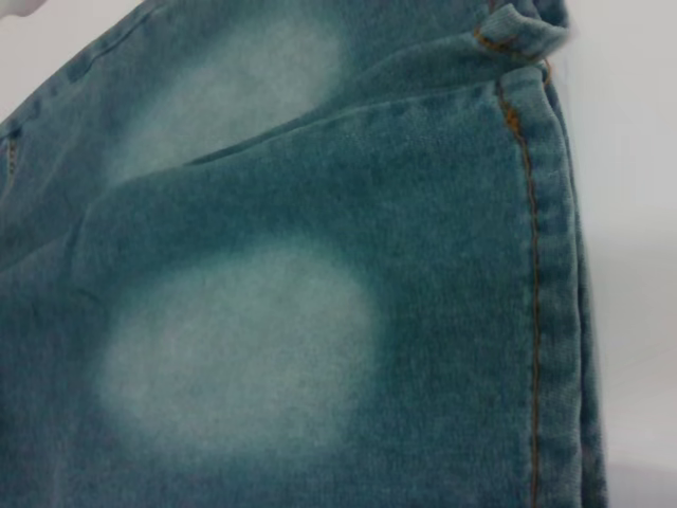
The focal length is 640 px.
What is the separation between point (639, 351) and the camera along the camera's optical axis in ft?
0.64

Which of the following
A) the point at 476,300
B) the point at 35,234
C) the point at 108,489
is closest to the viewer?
the point at 476,300

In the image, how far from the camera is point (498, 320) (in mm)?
219

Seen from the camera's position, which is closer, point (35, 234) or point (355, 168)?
point (355, 168)

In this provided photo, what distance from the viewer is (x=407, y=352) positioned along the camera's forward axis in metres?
0.24

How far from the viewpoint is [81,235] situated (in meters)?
0.34

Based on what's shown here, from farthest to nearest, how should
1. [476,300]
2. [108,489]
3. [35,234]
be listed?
[35,234] → [108,489] → [476,300]

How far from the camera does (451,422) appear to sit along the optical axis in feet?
0.73

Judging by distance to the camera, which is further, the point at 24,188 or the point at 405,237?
the point at 24,188

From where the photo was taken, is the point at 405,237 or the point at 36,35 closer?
the point at 405,237

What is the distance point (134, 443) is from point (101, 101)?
0.22 metres

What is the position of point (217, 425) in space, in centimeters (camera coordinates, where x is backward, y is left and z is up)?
(-28.8, 5.8, -7.6)

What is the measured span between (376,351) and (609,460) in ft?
0.29

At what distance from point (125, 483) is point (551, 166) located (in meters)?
0.25

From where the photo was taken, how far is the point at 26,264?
0.37 m

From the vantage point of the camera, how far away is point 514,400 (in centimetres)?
21.0

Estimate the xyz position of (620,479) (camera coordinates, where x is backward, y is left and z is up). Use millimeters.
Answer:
(-189, -80, -65)

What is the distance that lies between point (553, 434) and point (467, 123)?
0.11 m

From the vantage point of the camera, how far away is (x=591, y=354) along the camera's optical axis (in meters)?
0.20

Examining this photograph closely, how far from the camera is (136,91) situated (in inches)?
15.28

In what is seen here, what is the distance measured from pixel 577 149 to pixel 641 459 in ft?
0.33

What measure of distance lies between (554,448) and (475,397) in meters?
0.03

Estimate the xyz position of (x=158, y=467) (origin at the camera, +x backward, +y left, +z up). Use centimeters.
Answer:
(-30.5, 8.9, -9.9)
